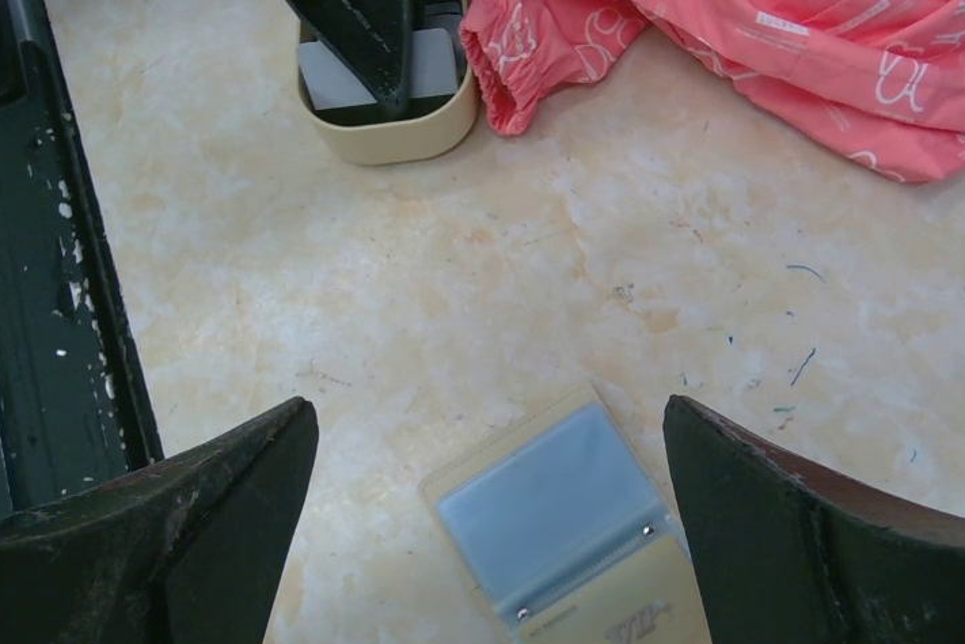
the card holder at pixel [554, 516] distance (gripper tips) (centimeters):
16
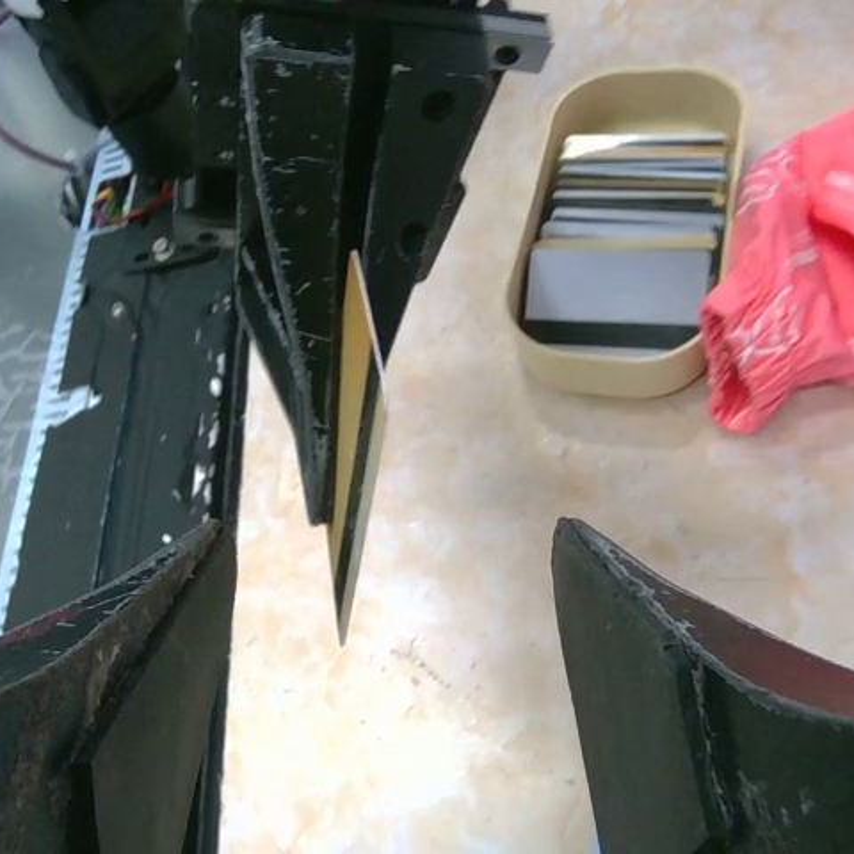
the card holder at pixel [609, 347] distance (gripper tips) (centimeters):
25
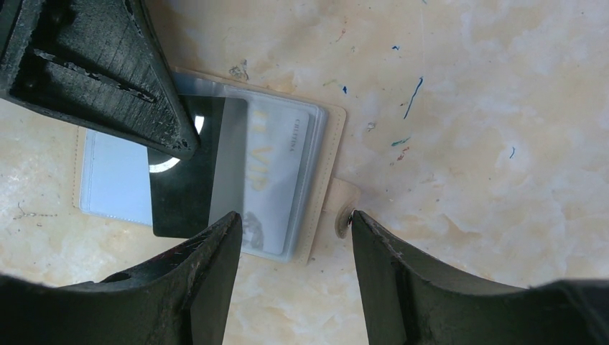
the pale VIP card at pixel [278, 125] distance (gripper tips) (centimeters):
5
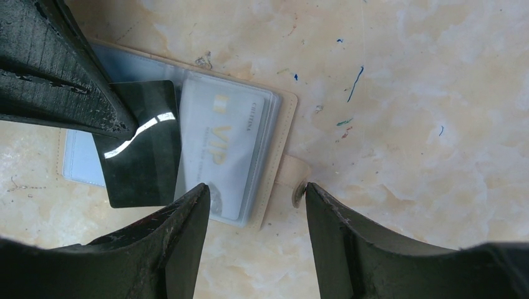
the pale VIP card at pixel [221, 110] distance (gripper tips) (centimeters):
6
